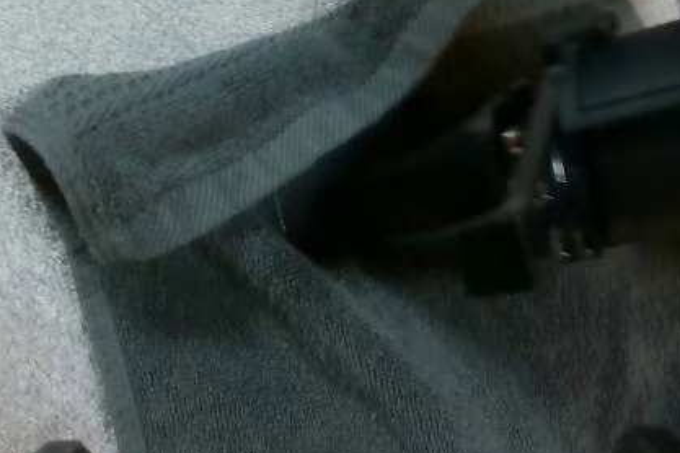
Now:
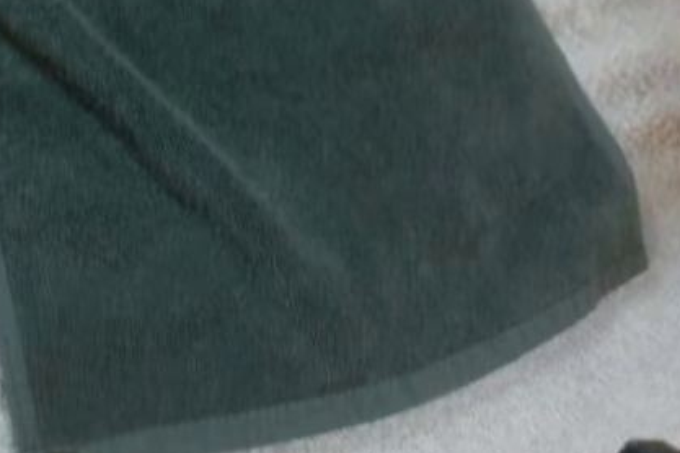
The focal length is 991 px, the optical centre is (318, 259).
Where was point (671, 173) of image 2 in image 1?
out of view
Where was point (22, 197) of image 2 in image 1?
[166, 386]
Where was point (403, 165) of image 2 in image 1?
[564, 327]
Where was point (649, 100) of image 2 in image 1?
out of view
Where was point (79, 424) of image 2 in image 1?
out of view
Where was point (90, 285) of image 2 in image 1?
out of view
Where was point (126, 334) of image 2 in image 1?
out of view
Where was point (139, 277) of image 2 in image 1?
out of view
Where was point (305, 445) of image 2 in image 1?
out of view
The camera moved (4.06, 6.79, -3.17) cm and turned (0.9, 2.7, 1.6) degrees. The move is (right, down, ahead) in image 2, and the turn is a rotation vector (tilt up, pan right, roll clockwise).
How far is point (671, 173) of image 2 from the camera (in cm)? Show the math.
Same point in image 1: out of view, so can't triangulate
Depth by eye ≈ 47.0 cm
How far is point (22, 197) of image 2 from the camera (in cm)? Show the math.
Same point in image 1: (166, 386)
Lens distortion: small
Corrected for the turn = (166, 386) rotated by (-0.9, -2.7, -1.6) degrees = (121, 408)
Shift in y = 408 − 197 = 211 px
Pixels from centre = 408 − 259 = 149 px
Depth = (focal length × move down − pixels from centre × move ahead) / shift = (991 × 6.79 − 149 × (-3.17)) / 211 = (6728.89 − (-472.33)) / 211 = 7201.22 / 211 = 34.1 cm
